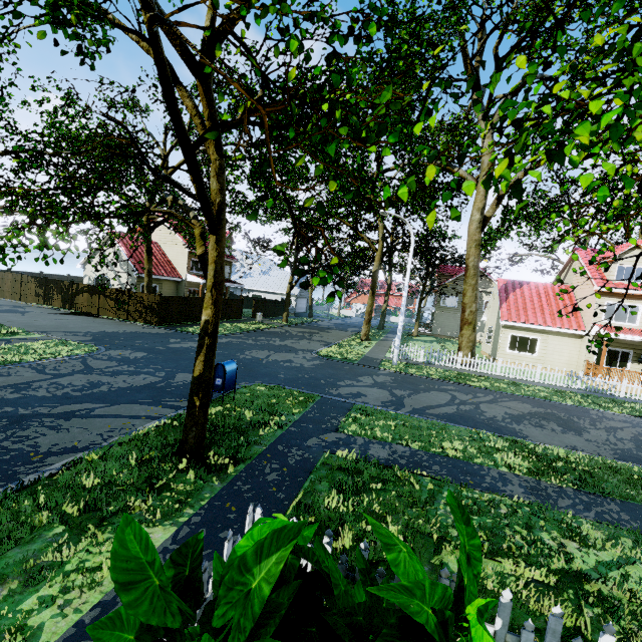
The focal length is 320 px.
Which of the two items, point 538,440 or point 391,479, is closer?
point 391,479

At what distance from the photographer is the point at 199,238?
6.61m

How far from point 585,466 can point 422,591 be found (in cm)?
960

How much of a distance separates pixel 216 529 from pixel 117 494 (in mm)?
1799

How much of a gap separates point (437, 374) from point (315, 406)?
33.5ft

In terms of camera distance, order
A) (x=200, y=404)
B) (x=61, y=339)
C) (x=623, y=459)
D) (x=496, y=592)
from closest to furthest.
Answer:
(x=496, y=592) < (x=200, y=404) < (x=623, y=459) < (x=61, y=339)

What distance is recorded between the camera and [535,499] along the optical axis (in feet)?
21.5

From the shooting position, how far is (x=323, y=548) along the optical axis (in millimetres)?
2641

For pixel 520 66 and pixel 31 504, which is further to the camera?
pixel 31 504

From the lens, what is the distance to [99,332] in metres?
18.1

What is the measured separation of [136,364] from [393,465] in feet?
35.1

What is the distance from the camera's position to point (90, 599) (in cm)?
347

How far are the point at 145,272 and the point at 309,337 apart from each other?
1383 cm

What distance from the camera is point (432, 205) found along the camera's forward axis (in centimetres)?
220

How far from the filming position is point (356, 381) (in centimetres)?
1455

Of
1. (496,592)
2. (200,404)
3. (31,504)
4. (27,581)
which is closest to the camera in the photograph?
(27,581)

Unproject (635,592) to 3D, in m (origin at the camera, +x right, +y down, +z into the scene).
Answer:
(4.14, 3.57, 4.23)

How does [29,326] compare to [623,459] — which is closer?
[623,459]

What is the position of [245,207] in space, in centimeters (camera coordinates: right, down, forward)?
(-695, -1044, 2944)

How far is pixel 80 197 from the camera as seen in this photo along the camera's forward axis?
18.2 ft

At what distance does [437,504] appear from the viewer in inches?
234

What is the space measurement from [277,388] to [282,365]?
13.2 feet

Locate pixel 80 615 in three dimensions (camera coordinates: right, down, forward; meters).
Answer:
(-2.47, 3.03, 3.30)
